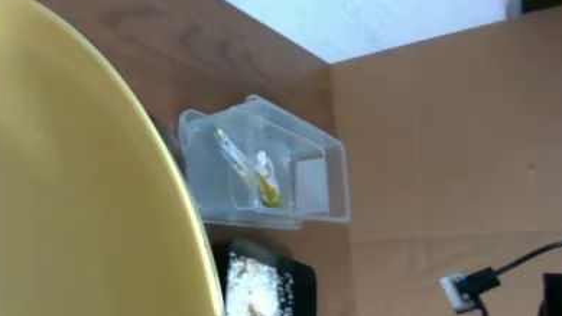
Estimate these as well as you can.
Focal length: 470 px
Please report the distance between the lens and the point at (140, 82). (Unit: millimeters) About 524 mm
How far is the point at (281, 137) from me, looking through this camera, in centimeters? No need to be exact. About 73 cm
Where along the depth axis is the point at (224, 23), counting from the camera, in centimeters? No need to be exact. About 72 cm
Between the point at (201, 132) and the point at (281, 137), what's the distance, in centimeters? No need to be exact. About 17 cm
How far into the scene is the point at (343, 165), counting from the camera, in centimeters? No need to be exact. About 78 cm
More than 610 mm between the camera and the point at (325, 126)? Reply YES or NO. YES
